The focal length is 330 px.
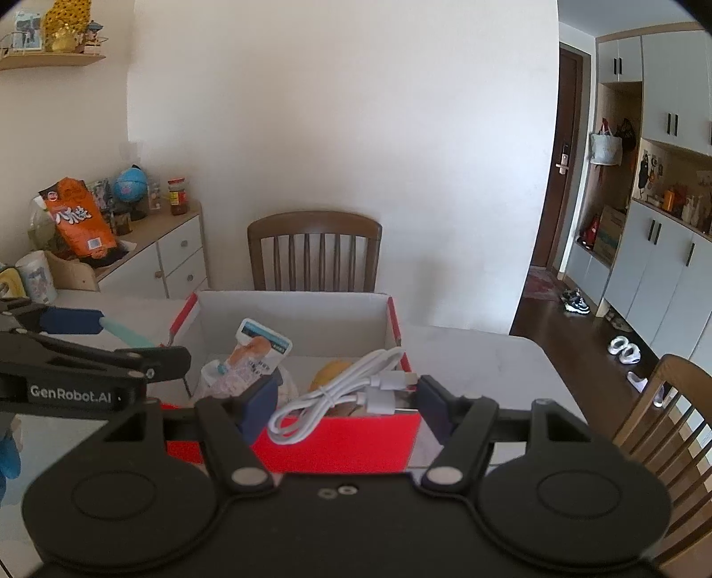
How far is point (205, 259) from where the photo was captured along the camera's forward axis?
4.157ft

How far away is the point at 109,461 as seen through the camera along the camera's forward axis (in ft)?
0.164

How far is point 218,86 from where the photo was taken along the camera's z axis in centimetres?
91.9

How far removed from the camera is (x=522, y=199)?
1044 millimetres

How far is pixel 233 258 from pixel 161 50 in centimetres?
93.2

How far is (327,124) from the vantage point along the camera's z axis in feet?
3.231

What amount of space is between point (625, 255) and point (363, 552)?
2612mm

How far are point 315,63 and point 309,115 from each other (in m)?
0.192

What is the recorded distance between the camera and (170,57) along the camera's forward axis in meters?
0.846

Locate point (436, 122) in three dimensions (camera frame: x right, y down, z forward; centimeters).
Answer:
(29.0, -60.1, 94.9)

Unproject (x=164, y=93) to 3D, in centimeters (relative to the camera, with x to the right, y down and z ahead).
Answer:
(-70.2, -80.1, 92.5)

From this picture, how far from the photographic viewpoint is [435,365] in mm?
490

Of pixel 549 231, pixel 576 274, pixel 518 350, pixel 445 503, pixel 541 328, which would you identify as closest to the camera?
pixel 445 503

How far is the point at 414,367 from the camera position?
485mm

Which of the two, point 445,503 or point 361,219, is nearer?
point 445,503

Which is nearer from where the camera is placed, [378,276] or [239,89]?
[239,89]

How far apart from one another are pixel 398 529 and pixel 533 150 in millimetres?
1250

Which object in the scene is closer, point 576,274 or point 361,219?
point 361,219

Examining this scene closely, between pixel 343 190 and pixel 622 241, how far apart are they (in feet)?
6.814

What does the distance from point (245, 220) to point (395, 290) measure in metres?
0.634

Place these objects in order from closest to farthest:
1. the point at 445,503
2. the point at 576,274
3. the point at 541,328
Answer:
the point at 445,503 < the point at 541,328 < the point at 576,274

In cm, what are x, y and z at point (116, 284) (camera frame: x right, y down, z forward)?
(-61.2, -5.2, 71.7)

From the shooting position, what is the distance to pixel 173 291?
1.029 metres
